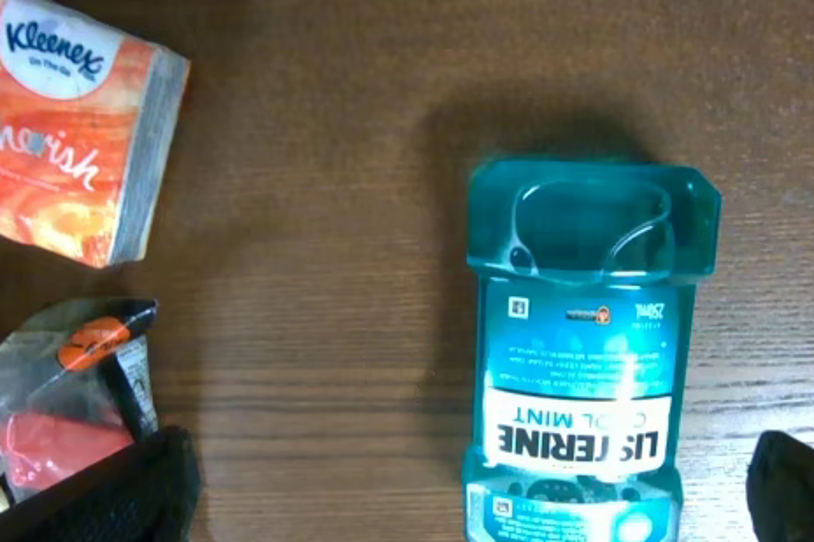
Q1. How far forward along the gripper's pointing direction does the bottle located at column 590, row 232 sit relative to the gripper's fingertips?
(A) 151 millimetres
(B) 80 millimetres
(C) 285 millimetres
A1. (B) 80 millimetres

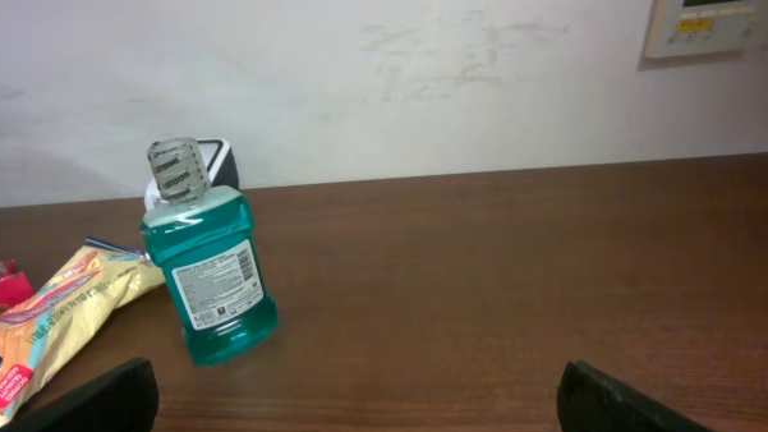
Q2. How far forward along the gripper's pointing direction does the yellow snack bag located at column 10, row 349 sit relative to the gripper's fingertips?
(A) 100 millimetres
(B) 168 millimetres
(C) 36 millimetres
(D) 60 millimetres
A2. (B) 168 millimetres

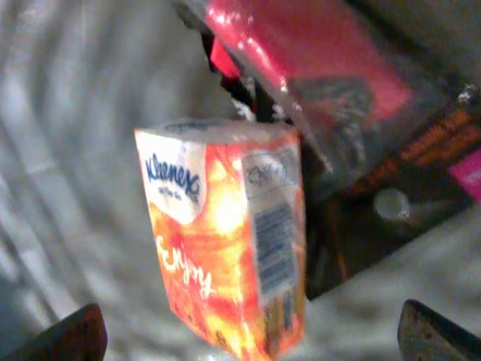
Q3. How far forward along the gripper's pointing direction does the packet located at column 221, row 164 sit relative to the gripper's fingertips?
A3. 8 millimetres

